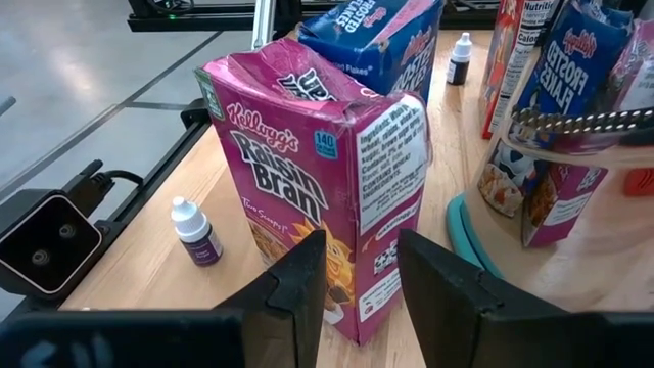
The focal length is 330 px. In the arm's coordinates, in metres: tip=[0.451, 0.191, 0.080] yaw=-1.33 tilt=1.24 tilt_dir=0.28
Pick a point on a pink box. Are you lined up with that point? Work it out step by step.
Pink box: at (327, 184)
Spot straight below the gripper: (360, 241)
Offset right in the image ≈ -0.009 m
Offset up in the image ≈ 0.005 m
Image right, in the arm's axes = (cos(yaw), sin(yaw)) = (cos(-1.33), sin(-1.33)) = (0.238, -0.971)
Image up, in the arm's axes = (-sin(yaw), cos(yaw)) = (0.971, 0.238)
Move = offset right * image right + offset up * image up = -0.009 * (0.238, -0.971) + 0.005 * (0.971, 0.238) = (0.003, 0.010) m
Target = tip + move = (0.451, 0.191) + (0.003, 0.010) = (0.454, 0.201) m
Distance to move = sqrt(0.003^2 + 0.010^2) = 0.010 m
Lined up (within 0.02 m)? 0.010 < 0.02, so yes
